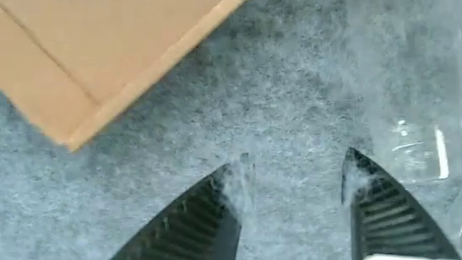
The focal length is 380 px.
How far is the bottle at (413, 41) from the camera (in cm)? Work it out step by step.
True size: about 5.0 cm
Endpoints: (351, 51), (459, 34)
Apparent size = sqrt((459 - 351)^2 + (51 - 34)^2) = 109 px
Depth = focal length * true size / apparent size = 380 * 5.0 / 109 = 17.4 cm
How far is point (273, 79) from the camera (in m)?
0.184
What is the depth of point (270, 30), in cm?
17.8
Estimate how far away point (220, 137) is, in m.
0.191
